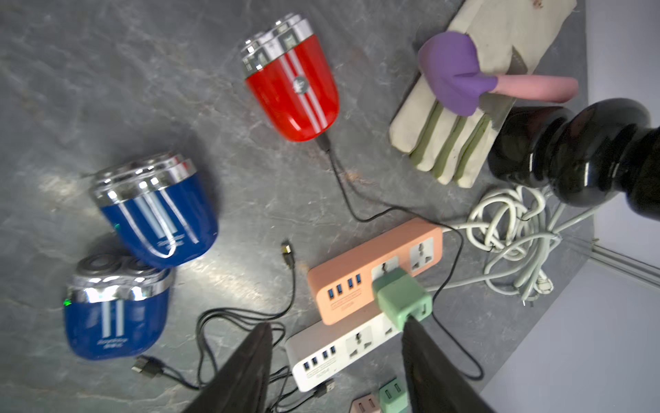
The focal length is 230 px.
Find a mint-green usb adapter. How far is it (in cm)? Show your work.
Position in the image: (399, 296)
Opposite edges: (383, 312), (418, 284)
Size in pixels = sqrt((418 - 383)^2 + (312 - 284)^2) = 45 px
Physical size: about 4.3 cm
Distance = focal length * physical size / size in pixels = 230 * 4.3 / 45 = 22.0 cm
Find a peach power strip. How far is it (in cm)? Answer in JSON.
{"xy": [342, 307], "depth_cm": 23.7}
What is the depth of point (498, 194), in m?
0.320
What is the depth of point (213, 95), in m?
0.162
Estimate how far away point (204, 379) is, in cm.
23.3
